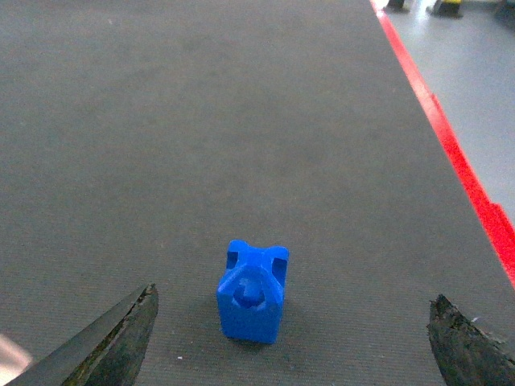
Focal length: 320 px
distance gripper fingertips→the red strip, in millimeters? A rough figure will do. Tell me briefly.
The red strip is 290 millimetres away.
